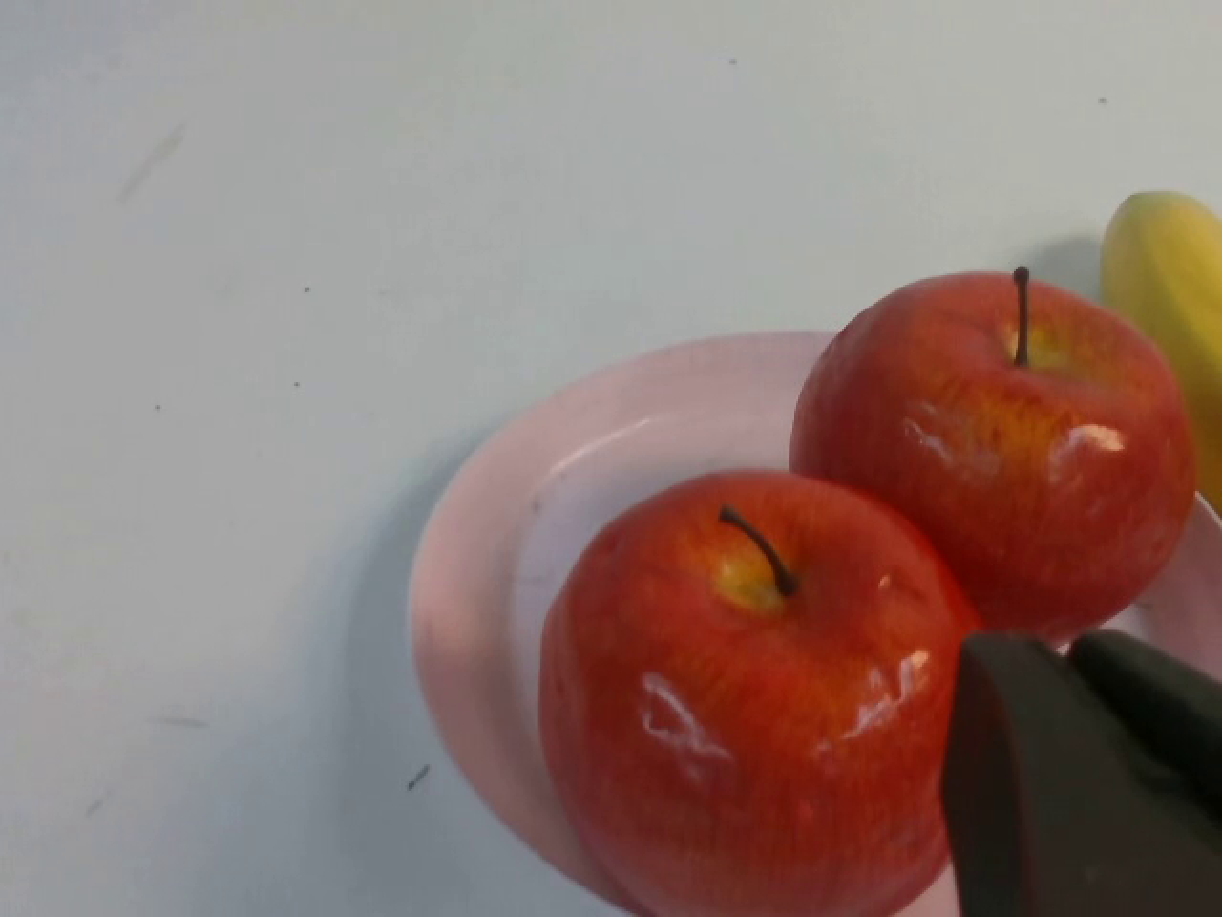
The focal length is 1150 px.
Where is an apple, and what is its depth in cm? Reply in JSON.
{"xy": [995, 405], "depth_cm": 21.1}
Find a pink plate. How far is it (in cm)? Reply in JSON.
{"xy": [680, 411], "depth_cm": 32.2}
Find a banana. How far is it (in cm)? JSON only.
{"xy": [1159, 266], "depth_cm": 31.8}
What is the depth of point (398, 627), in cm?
27.9
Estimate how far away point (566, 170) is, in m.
0.443
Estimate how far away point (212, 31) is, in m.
0.551
